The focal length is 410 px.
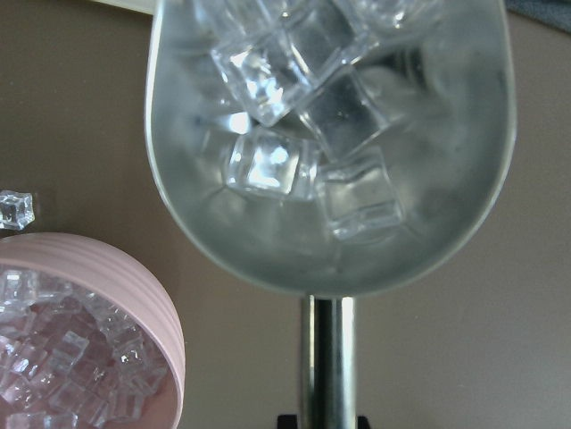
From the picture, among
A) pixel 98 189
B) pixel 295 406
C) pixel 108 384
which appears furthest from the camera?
pixel 295 406

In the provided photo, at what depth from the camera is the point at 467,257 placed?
1.098ft

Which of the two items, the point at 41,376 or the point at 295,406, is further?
the point at 295,406

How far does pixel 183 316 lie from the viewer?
1.219 feet

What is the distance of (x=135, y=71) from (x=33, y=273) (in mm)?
151

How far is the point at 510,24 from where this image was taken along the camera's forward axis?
0.853 ft

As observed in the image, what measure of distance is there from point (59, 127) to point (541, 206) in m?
0.36

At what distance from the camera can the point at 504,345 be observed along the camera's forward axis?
0.37 m

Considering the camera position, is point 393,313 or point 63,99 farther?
point 393,313

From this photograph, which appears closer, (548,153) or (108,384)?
(548,153)

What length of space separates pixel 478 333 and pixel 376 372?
0.327 feet

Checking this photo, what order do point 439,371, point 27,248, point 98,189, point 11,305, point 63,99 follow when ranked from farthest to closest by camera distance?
point 439,371 > point 98,189 > point 63,99 > point 11,305 > point 27,248

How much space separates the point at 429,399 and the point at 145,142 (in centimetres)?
35.3

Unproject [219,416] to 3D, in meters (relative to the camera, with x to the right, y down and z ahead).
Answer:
(-0.069, 0.210, 0.426)

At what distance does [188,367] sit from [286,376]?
95 millimetres

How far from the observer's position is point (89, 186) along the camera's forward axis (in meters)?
0.32

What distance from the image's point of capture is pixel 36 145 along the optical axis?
12.03 inches

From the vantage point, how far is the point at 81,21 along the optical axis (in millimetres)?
268

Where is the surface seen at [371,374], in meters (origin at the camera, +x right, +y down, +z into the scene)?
(0.081, 0.154, 0.394)

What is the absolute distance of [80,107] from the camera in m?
0.29

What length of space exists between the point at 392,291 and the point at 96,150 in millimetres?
261

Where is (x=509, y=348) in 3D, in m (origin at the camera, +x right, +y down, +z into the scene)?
(0.203, 0.122, 0.374)

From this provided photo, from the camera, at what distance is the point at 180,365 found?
0.28 meters
